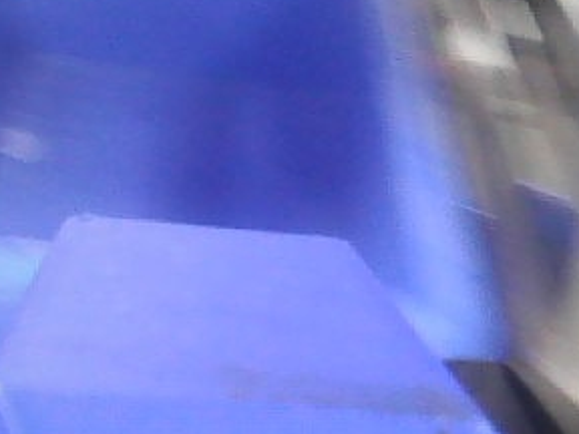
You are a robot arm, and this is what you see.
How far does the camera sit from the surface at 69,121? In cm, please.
75.2 centimetres
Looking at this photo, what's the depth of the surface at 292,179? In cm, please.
74.3 centimetres
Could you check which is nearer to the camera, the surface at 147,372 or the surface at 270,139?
the surface at 147,372
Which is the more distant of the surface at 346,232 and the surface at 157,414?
the surface at 346,232
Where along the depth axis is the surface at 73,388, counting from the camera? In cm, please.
7.3 centimetres
